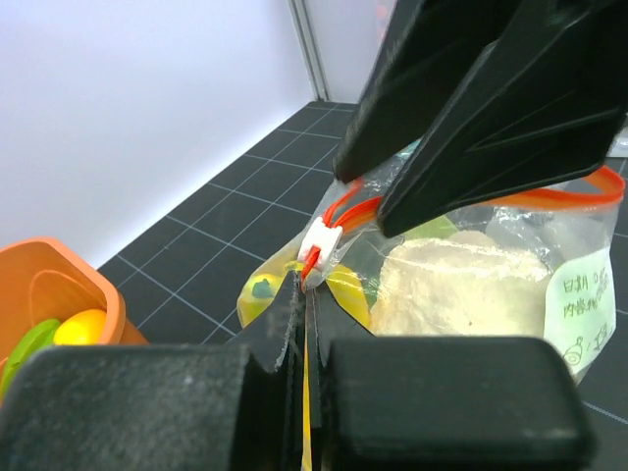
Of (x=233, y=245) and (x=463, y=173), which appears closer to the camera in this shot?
(x=463, y=173)

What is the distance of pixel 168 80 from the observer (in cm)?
67.4

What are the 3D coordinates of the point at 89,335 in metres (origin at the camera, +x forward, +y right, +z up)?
(0.401, -0.237, -0.103)

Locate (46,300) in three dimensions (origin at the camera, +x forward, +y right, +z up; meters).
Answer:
(0.447, -0.315, -0.074)

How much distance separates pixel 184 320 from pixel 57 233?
0.929 ft

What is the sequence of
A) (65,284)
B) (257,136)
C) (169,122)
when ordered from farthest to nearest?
(257,136) > (169,122) > (65,284)

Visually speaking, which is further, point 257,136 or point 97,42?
point 257,136

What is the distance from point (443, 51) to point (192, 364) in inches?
5.46

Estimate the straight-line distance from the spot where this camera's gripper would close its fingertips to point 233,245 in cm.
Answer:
45.2

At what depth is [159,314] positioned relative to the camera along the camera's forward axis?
0.518 meters

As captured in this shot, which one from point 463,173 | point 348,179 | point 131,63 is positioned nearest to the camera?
point 463,173

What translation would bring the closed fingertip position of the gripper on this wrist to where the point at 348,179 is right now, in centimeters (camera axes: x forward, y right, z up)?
(0.5, 1.7, 4.2)

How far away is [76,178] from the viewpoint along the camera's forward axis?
601mm

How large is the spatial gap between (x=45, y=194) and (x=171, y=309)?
27.3 cm

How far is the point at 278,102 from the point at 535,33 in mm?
821

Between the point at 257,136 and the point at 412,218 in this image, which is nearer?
the point at 412,218

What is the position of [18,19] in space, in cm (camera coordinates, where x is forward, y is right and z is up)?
(50.5, -39.2, 28.9)

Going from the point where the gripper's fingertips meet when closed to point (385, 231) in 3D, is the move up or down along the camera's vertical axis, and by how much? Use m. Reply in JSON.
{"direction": "up", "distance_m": 0.021}

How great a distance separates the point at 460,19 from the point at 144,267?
1.919ft

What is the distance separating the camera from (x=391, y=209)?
131 mm

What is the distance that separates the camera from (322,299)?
11.5 centimetres

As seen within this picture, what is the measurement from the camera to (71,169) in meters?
0.593

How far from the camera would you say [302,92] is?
92.0 cm

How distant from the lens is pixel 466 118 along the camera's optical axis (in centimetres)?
11.3

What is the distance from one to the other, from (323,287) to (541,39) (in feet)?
0.307

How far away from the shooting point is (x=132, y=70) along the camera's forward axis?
0.625 m

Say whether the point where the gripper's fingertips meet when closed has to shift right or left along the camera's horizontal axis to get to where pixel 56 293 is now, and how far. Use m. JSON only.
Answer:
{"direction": "left", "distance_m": 0.298}
